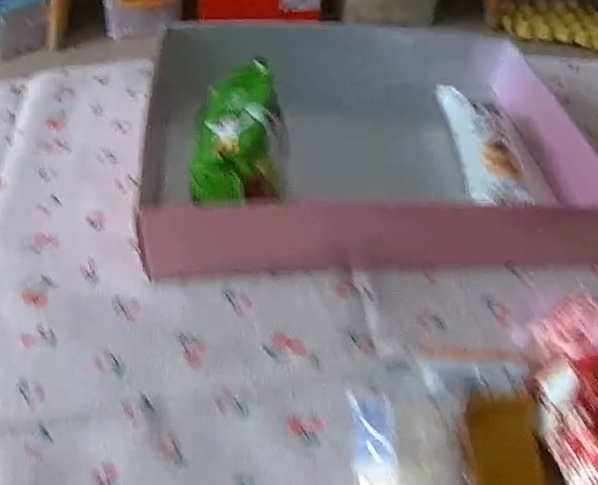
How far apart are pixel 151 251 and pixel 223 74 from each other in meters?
0.19

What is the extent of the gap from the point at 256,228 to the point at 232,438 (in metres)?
0.10

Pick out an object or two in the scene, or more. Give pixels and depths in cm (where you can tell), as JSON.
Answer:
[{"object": "clear wrapper", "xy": [390, 474]}, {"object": "green snack bag", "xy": [237, 134], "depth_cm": 31.2}, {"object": "pink box", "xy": [379, 235], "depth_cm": 31.1}, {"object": "white snack packet", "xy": [492, 146], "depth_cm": 37.2}]

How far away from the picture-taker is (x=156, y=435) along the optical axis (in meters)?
0.26

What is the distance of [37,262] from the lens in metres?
0.32

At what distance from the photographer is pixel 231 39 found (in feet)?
1.42

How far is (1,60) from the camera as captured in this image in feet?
3.79

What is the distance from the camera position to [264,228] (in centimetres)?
29.9

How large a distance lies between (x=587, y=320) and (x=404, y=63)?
25.8 cm

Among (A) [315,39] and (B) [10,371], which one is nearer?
(B) [10,371]

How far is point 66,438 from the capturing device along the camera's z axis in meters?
0.25

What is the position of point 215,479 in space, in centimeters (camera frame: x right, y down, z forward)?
(-3.4, 9.0, 24.2)

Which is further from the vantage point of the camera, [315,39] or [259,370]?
[315,39]

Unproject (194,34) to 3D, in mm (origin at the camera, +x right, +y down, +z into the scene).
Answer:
(-72, -141, 424)

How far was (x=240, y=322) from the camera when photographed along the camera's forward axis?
298 mm

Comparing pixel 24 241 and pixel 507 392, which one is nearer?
pixel 507 392

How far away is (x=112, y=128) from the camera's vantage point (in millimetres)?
411

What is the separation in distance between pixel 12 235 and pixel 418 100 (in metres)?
0.28
